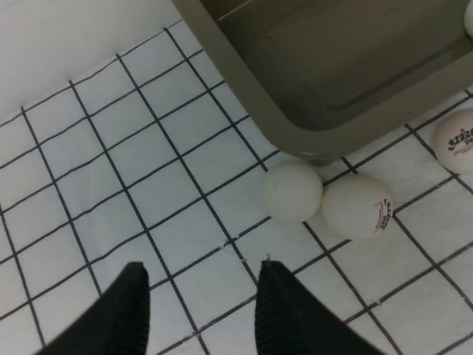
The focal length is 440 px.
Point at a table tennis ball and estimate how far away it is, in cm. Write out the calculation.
Location: (358, 207)
Opposite edges: (322, 200), (391, 214)
Apparent size = sqrt((391 - 322)**2 + (214 - 200)**2) = 70 px
True size ~ 4.1 cm
Distance from the camera = focal length * true size / apparent size = 440 * 4.1 / 70 = 25.8 cm
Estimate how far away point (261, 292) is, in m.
0.109
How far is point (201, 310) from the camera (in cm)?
29.8
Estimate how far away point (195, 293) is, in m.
0.305
